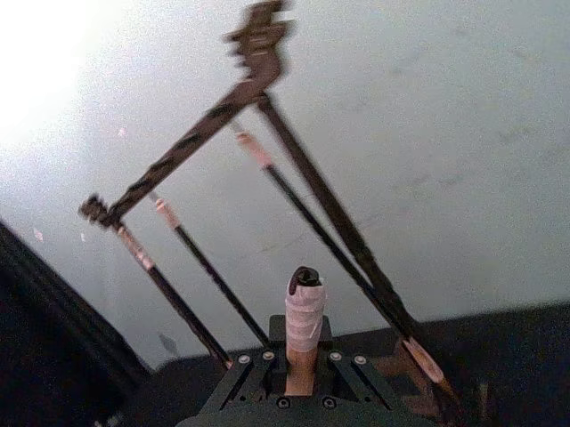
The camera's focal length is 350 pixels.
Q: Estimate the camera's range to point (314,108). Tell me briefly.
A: The estimated depth of point (314,108) from the camera is 37.6 centimeters.
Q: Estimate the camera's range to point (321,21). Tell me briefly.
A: The estimated depth of point (321,21) from the camera is 32.8 centimeters.
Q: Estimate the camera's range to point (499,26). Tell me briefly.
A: The estimated depth of point (499,26) from the camera is 27.1 centimeters.
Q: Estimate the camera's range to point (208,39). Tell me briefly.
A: The estimated depth of point (208,39) from the camera is 39.0 centimeters.
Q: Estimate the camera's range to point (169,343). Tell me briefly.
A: The estimated depth of point (169,343) from the camera is 86.6 centimeters.
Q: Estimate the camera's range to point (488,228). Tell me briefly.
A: The estimated depth of point (488,228) from the camera is 35.7 centimeters.
